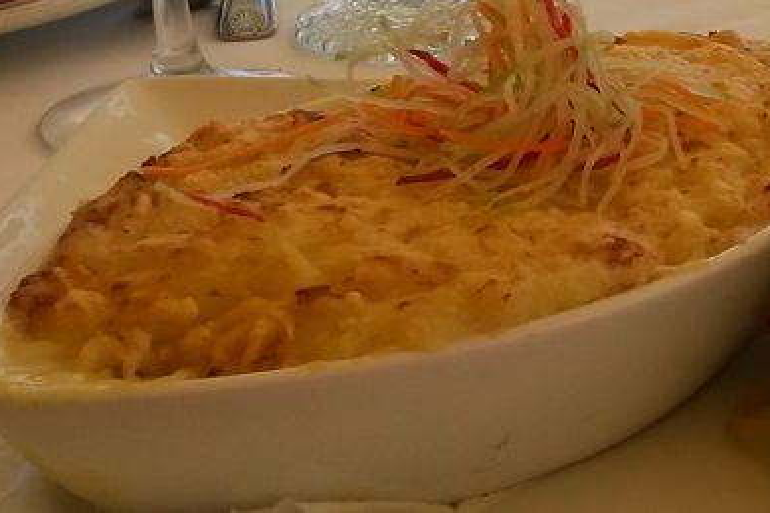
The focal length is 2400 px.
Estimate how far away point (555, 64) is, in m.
0.490
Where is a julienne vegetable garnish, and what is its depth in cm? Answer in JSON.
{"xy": [485, 109], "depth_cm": 48.4}
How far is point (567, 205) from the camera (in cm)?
45.9
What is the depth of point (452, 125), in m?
0.481
